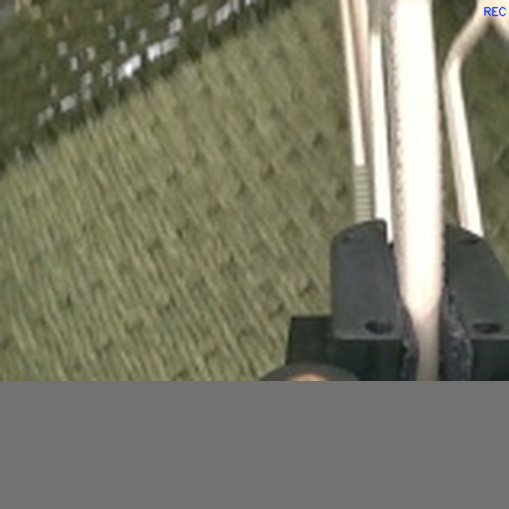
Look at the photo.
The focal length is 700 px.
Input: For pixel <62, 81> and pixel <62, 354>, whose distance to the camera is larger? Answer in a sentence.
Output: For pixel <62, 81> versus pixel <62, 354>, the deeper object is pixel <62, 81>.
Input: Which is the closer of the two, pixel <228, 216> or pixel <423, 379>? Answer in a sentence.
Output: Of pixel <228, 216> and pixel <423, 379>, the camera is closer to pixel <423, 379>.
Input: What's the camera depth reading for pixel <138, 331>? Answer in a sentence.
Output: From where the picture was taken, pixel <138, 331> is about 24.9cm away.
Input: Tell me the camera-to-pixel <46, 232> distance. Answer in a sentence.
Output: The range from the camera to pixel <46, 232> is 28.7cm.
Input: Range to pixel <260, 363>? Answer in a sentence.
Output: The estimated depth of pixel <260, 363> from the camera is 22.7cm.
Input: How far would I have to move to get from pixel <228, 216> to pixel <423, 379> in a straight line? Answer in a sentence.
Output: Pixel <228, 216> and pixel <423, 379> are 18.2cm apart.
